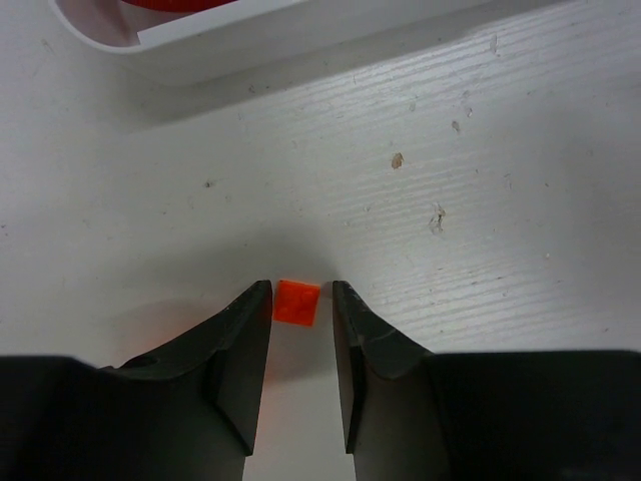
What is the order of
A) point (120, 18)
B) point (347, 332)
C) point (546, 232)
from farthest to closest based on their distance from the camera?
point (546, 232), point (120, 18), point (347, 332)

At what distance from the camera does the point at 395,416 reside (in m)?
0.051

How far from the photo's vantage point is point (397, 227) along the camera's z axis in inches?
5.91

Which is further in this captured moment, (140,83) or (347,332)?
(140,83)

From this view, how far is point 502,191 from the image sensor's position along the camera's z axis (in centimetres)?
14.8

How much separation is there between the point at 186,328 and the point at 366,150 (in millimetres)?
99

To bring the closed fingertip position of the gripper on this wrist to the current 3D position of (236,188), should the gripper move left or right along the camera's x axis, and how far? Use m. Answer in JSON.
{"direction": "left", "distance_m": 0.026}

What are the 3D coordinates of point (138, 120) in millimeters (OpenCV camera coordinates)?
(-67, -46, 142)

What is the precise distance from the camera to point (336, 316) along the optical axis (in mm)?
132

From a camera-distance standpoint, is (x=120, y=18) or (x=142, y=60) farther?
(x=120, y=18)

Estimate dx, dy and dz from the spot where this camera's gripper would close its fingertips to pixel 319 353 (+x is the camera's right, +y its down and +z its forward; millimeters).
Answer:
(5, 27, 10)

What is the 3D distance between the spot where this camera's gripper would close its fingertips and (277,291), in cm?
1.3

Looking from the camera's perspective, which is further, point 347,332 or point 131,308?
point 131,308

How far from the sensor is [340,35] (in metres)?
0.130

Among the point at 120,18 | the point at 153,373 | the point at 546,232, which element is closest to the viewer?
the point at 153,373

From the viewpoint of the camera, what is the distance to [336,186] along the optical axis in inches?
5.79

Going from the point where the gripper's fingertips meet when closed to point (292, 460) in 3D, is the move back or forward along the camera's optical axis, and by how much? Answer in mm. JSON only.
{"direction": "forward", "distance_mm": 18}

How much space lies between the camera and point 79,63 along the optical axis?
0.138m

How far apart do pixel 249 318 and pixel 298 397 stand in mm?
73

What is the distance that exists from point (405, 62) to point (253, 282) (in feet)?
0.323

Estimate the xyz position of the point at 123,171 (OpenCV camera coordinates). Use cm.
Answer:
(-7.4, -2.8, 14.5)

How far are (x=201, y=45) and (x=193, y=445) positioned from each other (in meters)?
0.097

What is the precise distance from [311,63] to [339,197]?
4.9 cm

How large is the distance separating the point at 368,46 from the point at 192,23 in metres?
0.066

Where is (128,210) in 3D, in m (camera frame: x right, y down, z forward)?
(-0.073, -0.013, 0.148)

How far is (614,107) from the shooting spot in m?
0.143

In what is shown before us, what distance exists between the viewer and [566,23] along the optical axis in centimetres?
13.8
